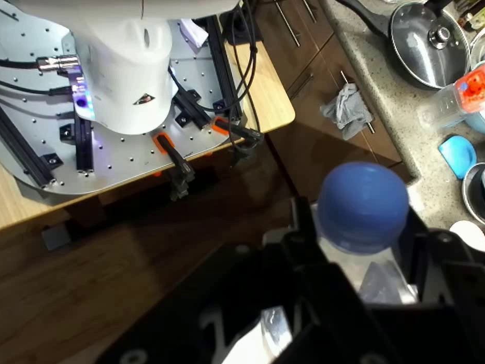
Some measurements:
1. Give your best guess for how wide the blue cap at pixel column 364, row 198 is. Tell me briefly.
I'd say 1.3 inches.
